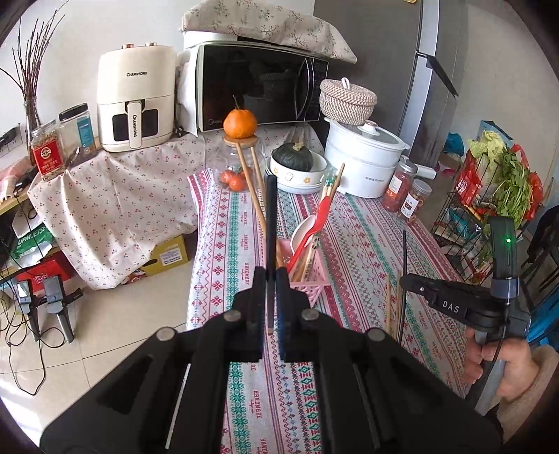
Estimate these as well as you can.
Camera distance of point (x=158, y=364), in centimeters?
5.1 cm
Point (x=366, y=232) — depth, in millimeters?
468 mm
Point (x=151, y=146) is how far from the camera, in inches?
20.0 in
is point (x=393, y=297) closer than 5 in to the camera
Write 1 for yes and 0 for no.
0
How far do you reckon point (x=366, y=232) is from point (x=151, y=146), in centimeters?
60.3 cm
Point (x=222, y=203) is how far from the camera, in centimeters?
48.7 cm
